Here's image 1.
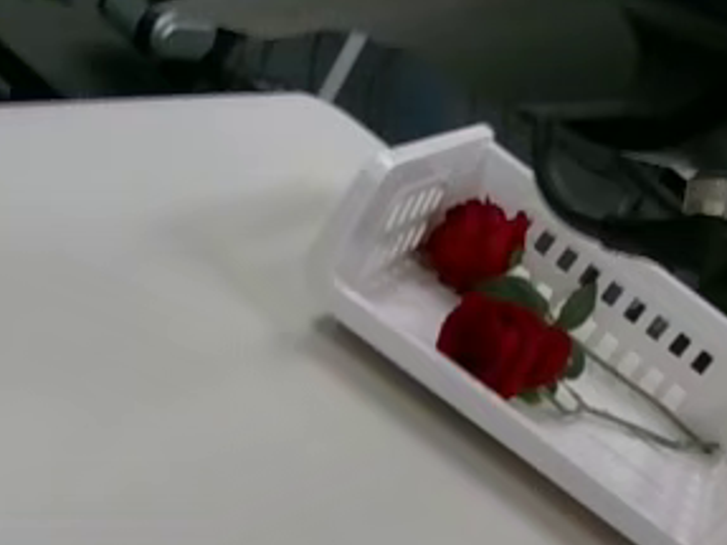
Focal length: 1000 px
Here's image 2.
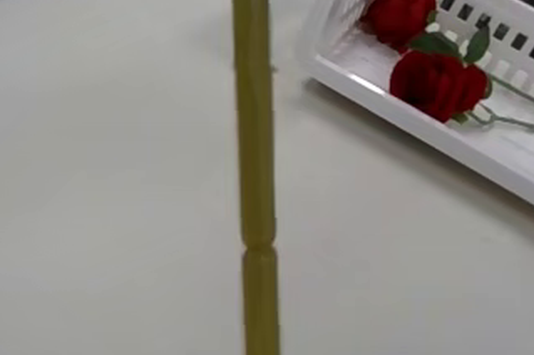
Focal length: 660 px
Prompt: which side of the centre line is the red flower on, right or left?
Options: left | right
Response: right

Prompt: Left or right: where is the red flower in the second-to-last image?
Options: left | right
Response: right

